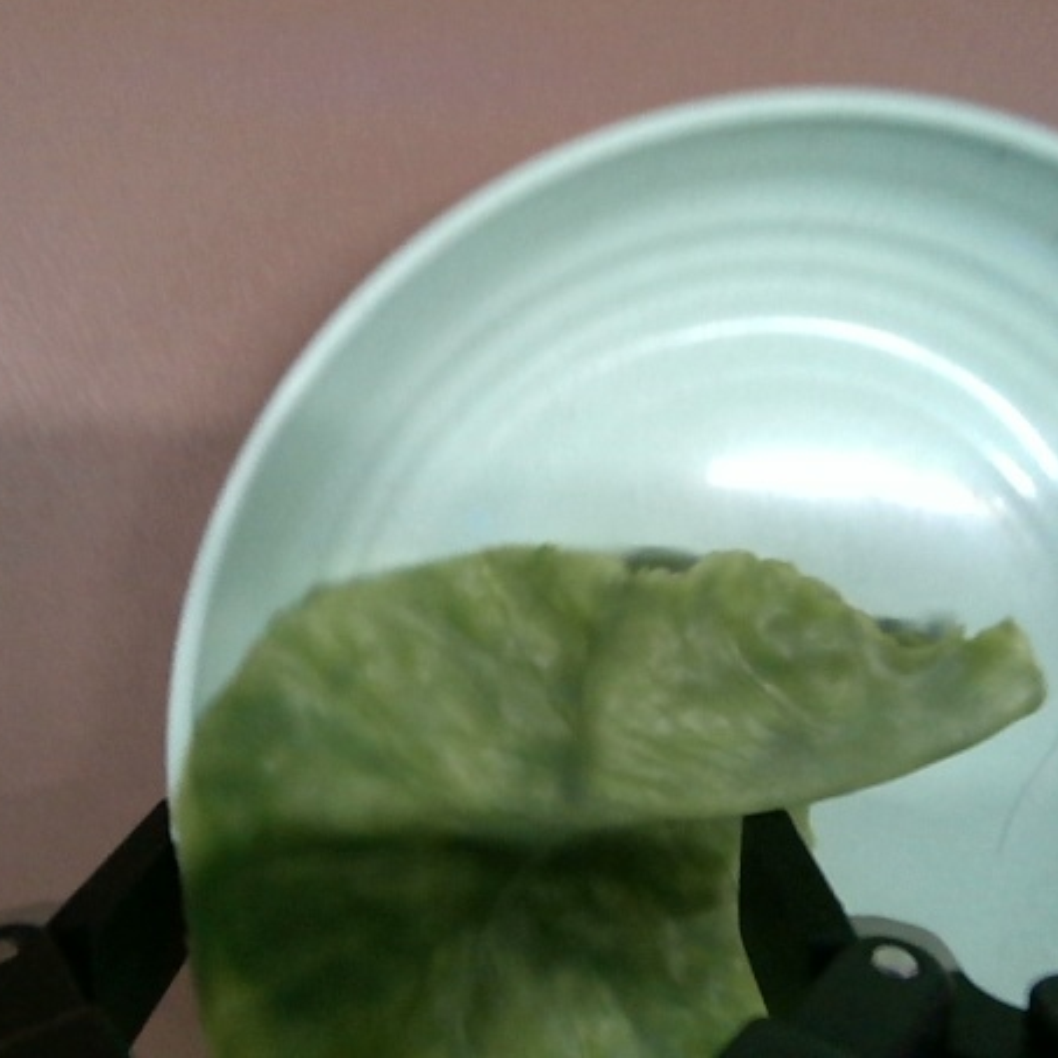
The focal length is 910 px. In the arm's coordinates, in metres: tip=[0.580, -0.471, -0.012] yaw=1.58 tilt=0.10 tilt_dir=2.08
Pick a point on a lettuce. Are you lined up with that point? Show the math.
Lettuce: pixel (547, 823)
Going straight down, the gripper lands at: (476, 849)
Error right in the picture ≈ 0.012 m
Error up in the picture ≈ 0.010 m
Picture right, in the arm's axes = (cos(yaw), sin(yaw)) = (cos(1.58), sin(1.58)) = (-0.009, 1.000)
Picture up, in the arm's axes = (-sin(yaw), cos(yaw)) = (-1.000, -0.009)
Move = error right × picture right + error up × picture up = 0.012 × (-0.009, 1.000) + 0.010 × (-1.000, -0.009) = (-0.010, 0.012) m
Goal = tip + move = (0.580, -0.471) + (-0.010, 0.012) = (0.570, -0.459) m
Length of the move = √((-0.010)² + 0.012²) = 0.016 m
Lined up (within 0.02 m)? 0.016 < 0.02, so yes
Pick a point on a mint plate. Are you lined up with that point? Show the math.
Mint plate: pixel (900, 335)
Going straight down, the gripper lands at: (476, 849)
Error right in the picture ≈ 0.078 m
Error up in the picture ≈ 0.092 m
Picture right, in the arm's axes = (cos(yaw), sin(yaw)) = (cos(1.58), sin(1.58)) = (-0.009, 1.000)
Picture up, in the arm's axes = (-sin(yaw), cos(yaw)) = (-1.000, -0.009)
Move = error right × picture right + error up × picture up = 0.078 × (-0.009, 1.000) + 0.092 × (-1.000, -0.009) = (-0.093, 0.077) m
Goal = tip + move = (0.580, -0.471) + (-0.093, 0.077) = (0.487, -0.394) m
Length of the move = √((-0.093)² + 0.077²) = 0.121 m
Lined up (within 0.02 m)? 0.121 ≥ 0.02, so no
